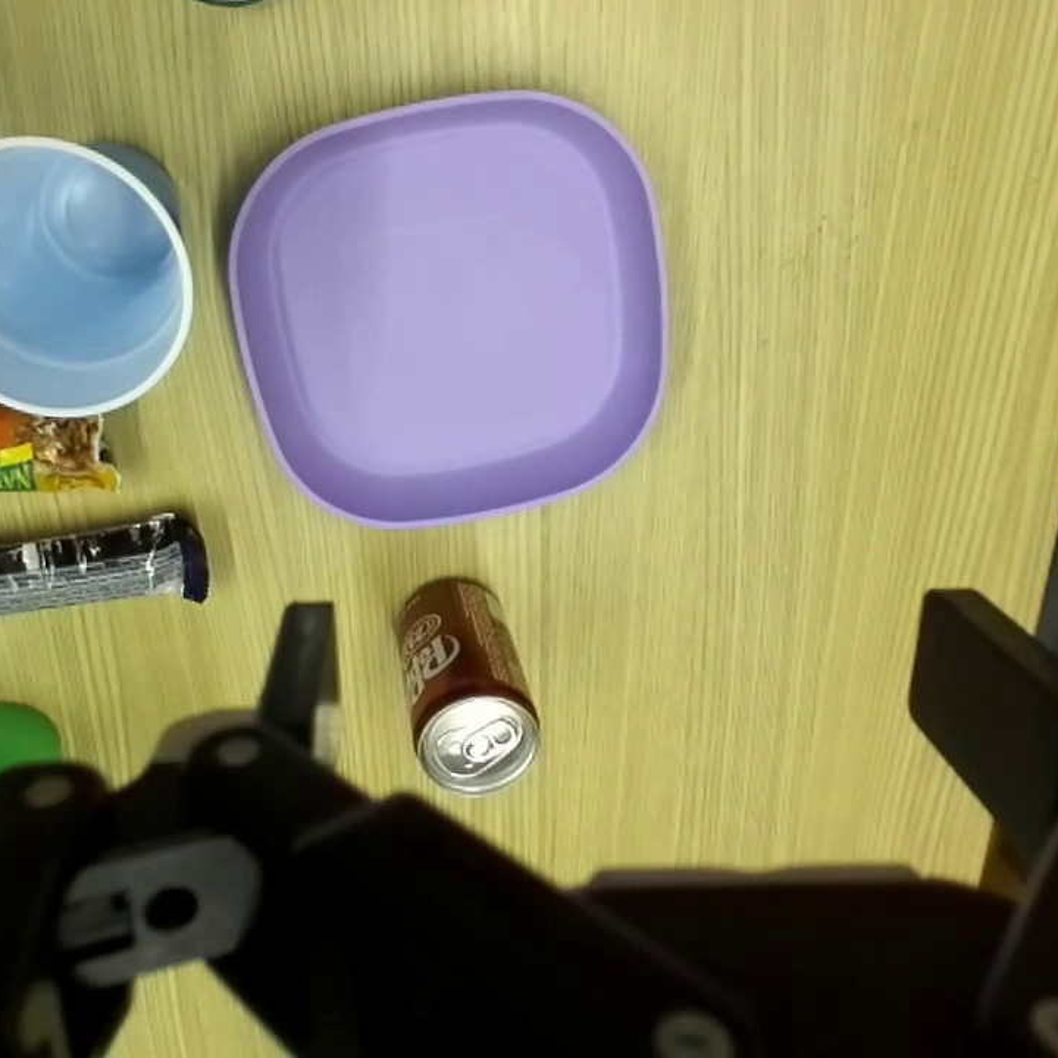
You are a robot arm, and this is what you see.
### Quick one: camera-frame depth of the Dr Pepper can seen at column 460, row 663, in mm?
around 491 millimeters

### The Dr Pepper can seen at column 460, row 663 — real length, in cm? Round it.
around 11 centimeters

